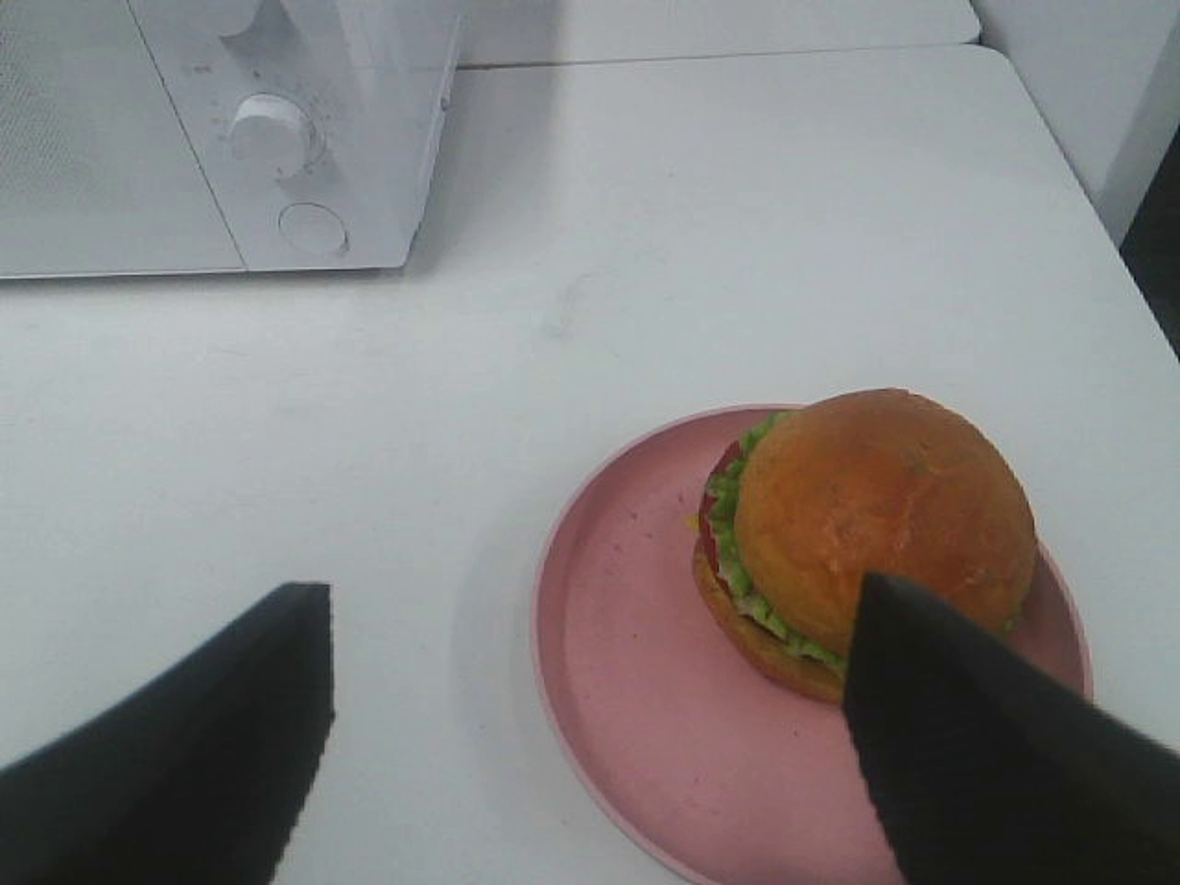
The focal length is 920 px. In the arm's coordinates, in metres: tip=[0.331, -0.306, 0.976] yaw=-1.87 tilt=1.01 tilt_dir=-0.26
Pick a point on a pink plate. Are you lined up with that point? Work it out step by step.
Pink plate: pixel (625, 664)
Spot straight below the gripper: below the picture
Error right in the picture ≈ 0.006 m
Error up in the picture ≈ 0.095 m
Picture right, in the arm's axes = (cos(yaw), sin(yaw)) = (cos(-1.87), sin(-1.87)) = (-0.295, -0.956)
Picture up, in the arm's axes = (-sin(yaw), cos(yaw)) = (0.956, -0.295)
Move = error right × picture right + error up × picture up = 0.006 × (-0.295, -0.956) + 0.095 × (0.956, -0.295) = (0.089, -0.034) m
Goal = tip + move = (0.331, -0.306) + (0.089, -0.034) = (0.420, -0.340) m
Distance to move = √(0.089² + (-0.034)²) = 0.095 m
Lined up (within 0.02 m)? 0.095 ≥ 0.02, so no
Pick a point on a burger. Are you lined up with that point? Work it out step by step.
Burger: pixel (867, 526)
Spot straight below the gripper: below the picture
Error right in the picture ≈ 0.087 m
Error up in the picture ≈ 0.102 m
Picture right, in the arm's axes = (cos(yaw), sin(yaw)) = (cos(-1.87), sin(-1.87)) = (-0.295, -0.956)
Picture up, in the arm's axes = (-sin(yaw), cos(yaw)) = (0.956, -0.295)
Move = error right × picture right + error up × picture up = 0.087 × (-0.295, -0.956) + 0.102 × (0.956, -0.295) = (0.072, -0.113) m
Goal = tip + move = (0.331, -0.306) + (0.072, -0.113) = (0.403, -0.419) m
Distance to move = √(0.072² + (-0.113)²) = 0.134 m
Lined up (within 0.02 m)? 0.134 ≥ 0.02, so no
